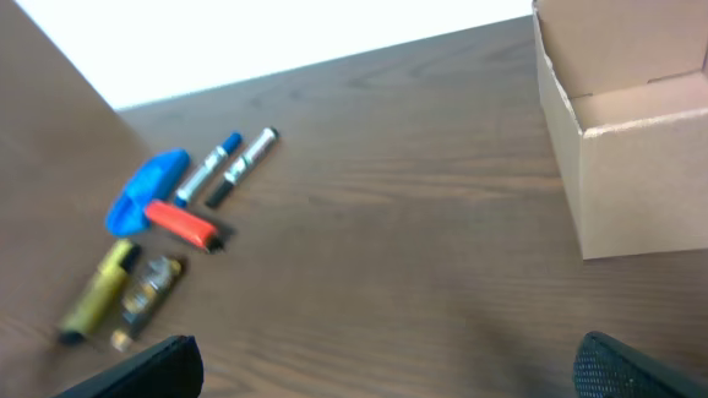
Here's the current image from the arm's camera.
Query: Is the box seen at (658, 67) positioned to the left or right of the gripper in this frame?
Result: right
Query: How far are the pincers' tips from the yellow highlighter seen at (83, 319)? Measure in mm. A rough figure will do. Spell it out.
Result: four hundred seven millimetres
Query: In the tool frame, what's the up-or-down component of the offset to the box seen at (658, 67) from the tool axis? Measure in mm. A rough figure will do. Spell it out.
Result: forty-nine millimetres up
